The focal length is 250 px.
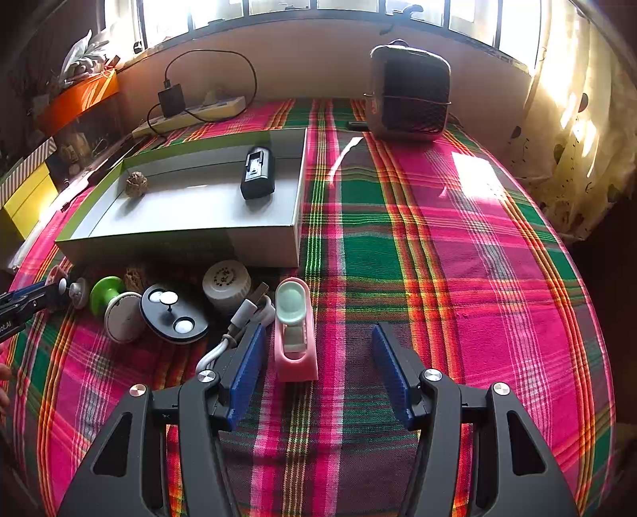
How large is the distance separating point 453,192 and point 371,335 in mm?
179

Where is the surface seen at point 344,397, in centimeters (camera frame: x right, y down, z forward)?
(1.4, 6.3, 10.6)

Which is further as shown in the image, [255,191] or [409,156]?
[409,156]

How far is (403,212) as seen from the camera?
0.19 metres

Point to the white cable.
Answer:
(238, 322)

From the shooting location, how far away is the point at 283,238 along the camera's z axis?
5.17 inches

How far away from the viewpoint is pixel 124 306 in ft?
0.35

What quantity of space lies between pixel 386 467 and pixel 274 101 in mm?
587

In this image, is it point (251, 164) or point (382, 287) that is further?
point (251, 164)

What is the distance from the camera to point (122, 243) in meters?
0.13

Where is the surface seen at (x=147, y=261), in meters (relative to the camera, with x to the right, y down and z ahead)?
(-0.111, -0.003, 0.133)

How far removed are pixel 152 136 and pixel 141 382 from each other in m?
0.49

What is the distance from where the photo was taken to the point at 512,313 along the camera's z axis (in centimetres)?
12.8

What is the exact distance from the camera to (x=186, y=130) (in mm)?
356

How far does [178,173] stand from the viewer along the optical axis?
9.38 inches

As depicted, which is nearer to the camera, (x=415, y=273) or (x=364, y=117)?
(x=415, y=273)

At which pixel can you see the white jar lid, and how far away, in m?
(226,280), 0.126 m

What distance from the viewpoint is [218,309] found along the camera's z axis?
0.407 feet

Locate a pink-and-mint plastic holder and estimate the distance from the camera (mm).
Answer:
[296,338], 106 mm

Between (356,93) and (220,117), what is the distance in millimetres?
292
